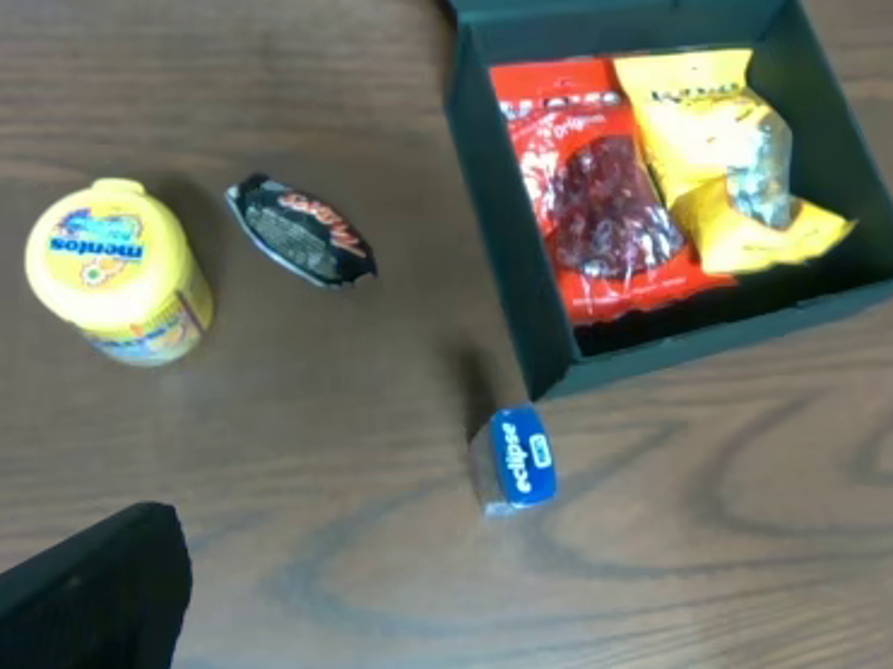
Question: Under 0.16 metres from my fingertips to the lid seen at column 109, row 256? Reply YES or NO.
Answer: NO

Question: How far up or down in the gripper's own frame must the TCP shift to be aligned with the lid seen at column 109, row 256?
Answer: down by 0.052 metres

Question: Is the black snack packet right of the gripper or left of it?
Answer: left

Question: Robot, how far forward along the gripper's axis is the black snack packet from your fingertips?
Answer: 0.290 metres

